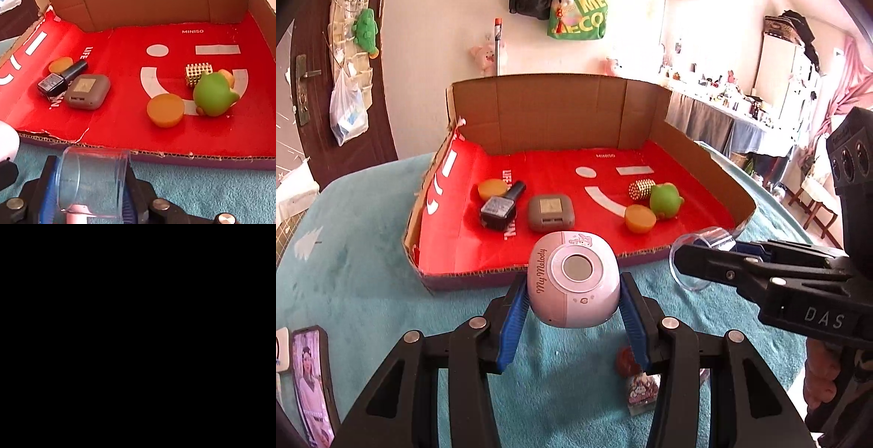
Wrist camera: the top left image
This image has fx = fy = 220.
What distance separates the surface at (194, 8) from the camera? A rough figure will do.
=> around 33 cm
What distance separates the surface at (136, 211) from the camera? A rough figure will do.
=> around 8 cm
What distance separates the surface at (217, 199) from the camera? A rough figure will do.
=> around 17 cm
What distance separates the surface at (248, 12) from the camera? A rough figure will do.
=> around 30 cm
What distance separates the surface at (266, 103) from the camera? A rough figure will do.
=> around 21 cm
